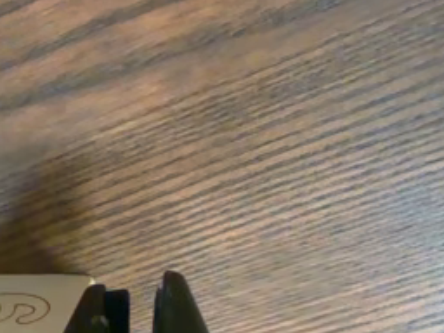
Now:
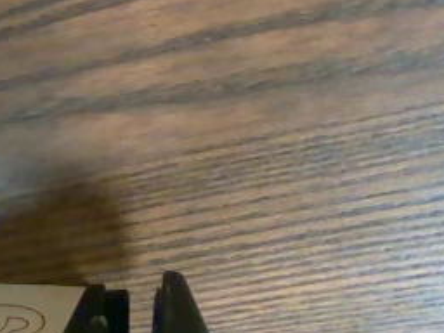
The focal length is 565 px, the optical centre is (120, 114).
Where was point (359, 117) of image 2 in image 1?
[244, 73]
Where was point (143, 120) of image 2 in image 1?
[58, 107]
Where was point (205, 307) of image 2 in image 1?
[144, 266]
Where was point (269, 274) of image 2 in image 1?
[194, 227]
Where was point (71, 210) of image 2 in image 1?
[11, 198]
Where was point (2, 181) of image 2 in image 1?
out of view
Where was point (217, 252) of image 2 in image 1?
[146, 214]
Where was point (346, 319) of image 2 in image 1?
[268, 256]
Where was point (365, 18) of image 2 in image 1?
out of view
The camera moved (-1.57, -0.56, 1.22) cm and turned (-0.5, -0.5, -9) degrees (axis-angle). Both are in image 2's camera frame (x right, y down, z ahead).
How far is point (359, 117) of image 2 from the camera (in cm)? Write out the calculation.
Match in image 1: (244, 73)
Lens distortion: small
Corrected for the turn = (244, 73) rotated by (0.5, 0.5, 9) degrees = (255, 88)
Parallax in x = 255 - 359 = -104 px
Pixels from centre = 255 - 120 = 135 px
Depth = (focal length × move right - pixels from centre × move ahead) / parallax = (565 × (-1.57) - 135 × 1.22) / (-104) = (-887.05 - 164.7) / (-104) = -1051.75 / (-104) = 10.1 cm
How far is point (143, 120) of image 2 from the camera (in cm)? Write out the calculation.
Match in image 1: (58, 107)
Lens distortion: small
Corrected for the turn = (58, 107) rotated by (0.5, 0.5, 9) degrees = (65, 93)
Parallax in x = 65 - 143 = -78 px
Pixels from centre = 65 - 120 = -55 px
Depth = (focal length × move right - pixels from centre × move ahead) / parallax = (565 × (-1.57) - (-55) × 1.22) / (-78) = (-887.05 - (-67.1)) / (-78) = -819.95 / (-78) = 10.5 cm
